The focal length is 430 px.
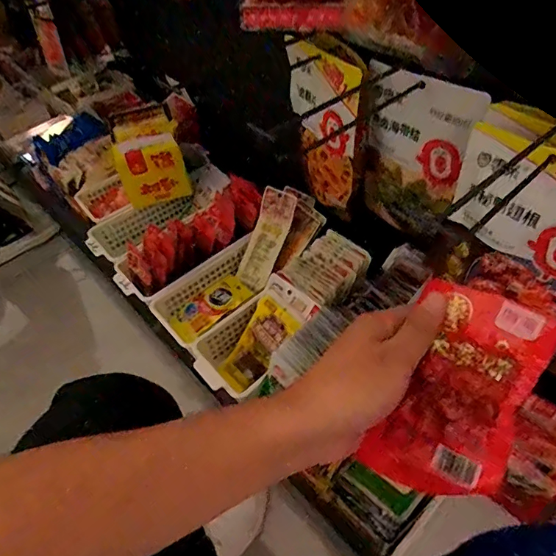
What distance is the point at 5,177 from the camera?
991mm

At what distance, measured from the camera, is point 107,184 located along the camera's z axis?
3.155 feet

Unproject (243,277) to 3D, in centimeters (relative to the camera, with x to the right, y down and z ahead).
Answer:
(-6.5, -0.1, 80.5)

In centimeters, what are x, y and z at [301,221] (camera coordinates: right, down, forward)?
(4.3, -10.1, 77.2)

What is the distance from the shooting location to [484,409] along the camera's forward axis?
262 mm

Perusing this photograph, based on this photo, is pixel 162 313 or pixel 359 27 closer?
pixel 359 27

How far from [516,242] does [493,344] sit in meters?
0.241

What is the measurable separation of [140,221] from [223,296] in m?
0.283

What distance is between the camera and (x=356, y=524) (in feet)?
1.738

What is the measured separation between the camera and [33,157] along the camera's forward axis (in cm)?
105.0

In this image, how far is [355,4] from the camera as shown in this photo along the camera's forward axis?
0.489 m

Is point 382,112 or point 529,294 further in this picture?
point 382,112

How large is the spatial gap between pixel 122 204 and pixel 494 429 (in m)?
0.851

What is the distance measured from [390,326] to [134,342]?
60.3 centimetres

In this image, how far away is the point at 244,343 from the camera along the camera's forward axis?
2.295ft

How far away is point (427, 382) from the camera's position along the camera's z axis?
279mm

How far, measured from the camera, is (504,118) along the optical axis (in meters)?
0.467

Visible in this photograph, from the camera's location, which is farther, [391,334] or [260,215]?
[260,215]

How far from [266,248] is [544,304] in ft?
1.478

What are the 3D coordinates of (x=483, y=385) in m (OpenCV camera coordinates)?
(0.125, 0.065, 0.263)

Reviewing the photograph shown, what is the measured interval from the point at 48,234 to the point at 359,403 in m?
1.107

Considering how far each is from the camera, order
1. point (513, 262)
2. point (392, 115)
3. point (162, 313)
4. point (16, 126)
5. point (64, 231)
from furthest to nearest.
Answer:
point (16, 126)
point (64, 231)
point (162, 313)
point (392, 115)
point (513, 262)

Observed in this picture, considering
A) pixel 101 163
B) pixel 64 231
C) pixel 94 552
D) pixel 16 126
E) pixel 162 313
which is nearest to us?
pixel 94 552
